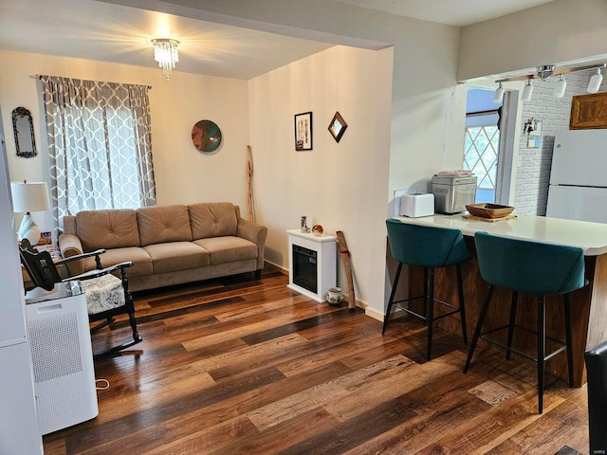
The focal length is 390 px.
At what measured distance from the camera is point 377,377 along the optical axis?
2.44m

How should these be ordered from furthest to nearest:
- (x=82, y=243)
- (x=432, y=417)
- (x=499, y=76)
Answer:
(x=82, y=243) > (x=499, y=76) > (x=432, y=417)

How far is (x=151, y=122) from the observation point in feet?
14.8

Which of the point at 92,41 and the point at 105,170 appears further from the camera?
the point at 105,170

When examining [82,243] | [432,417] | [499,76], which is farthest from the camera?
[82,243]

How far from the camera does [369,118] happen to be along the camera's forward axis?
324cm

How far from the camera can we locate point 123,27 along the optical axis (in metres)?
2.99

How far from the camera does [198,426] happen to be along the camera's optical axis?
201cm

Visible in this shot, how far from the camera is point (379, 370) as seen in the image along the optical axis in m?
2.53

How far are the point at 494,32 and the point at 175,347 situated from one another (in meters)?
3.31

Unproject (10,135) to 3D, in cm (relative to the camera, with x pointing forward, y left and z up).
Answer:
(383, 284, 90)

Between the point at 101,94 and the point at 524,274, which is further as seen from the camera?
the point at 101,94

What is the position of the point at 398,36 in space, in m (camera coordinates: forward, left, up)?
(2.90, -0.70, 1.41)

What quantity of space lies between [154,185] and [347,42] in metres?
2.83

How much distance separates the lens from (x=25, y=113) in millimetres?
3859

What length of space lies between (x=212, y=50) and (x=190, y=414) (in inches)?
121

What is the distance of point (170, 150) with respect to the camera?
4.69 metres

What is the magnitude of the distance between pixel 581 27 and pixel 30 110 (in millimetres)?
4667

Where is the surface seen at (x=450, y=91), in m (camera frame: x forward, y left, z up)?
(3.28, -1.23, 1.13)

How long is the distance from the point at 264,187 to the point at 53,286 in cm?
315

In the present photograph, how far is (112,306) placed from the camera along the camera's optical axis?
8.89ft

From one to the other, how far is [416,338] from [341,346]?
584 mm

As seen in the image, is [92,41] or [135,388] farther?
[92,41]
